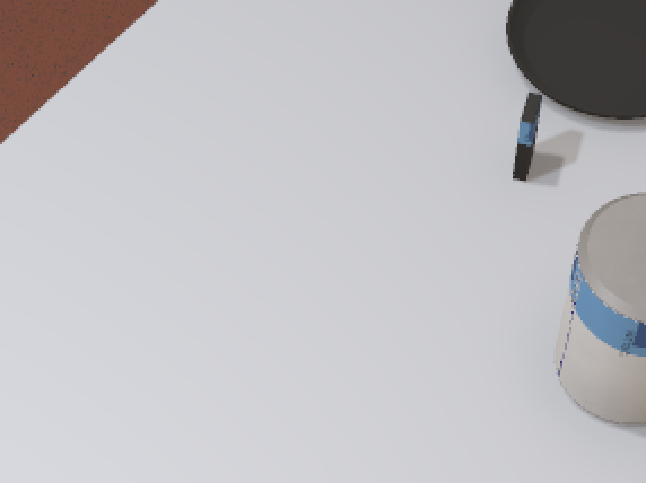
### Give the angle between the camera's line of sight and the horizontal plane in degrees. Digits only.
56

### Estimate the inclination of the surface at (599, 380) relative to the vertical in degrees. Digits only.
0

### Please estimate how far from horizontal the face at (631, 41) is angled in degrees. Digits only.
0

